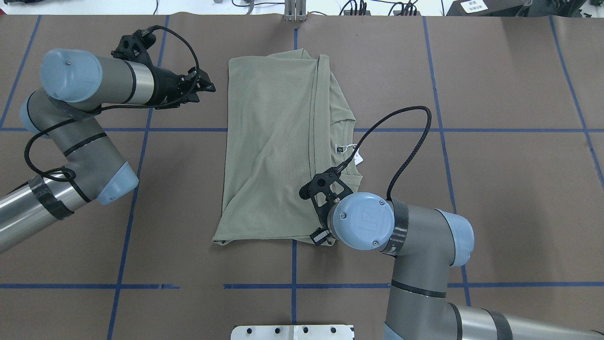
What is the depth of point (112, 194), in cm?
56.8
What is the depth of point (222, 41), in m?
1.001
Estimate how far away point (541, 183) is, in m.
0.852
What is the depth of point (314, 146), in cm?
87.2
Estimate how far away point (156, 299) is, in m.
0.742
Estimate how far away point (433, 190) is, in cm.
84.5
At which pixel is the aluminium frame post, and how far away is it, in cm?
(294, 10), 99.2 cm
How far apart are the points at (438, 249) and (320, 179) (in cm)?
23.1
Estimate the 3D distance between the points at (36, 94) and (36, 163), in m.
0.438
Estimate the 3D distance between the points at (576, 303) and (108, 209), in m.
1.132
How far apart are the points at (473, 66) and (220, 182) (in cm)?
80.4
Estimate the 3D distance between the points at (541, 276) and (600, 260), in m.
0.160
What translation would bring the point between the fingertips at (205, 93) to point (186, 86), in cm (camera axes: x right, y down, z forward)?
-0.7, 1.2, -10.9
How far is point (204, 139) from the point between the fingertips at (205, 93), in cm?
15.5
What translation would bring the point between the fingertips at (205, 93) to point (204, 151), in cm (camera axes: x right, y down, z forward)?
-3.1, 13.2, 9.7
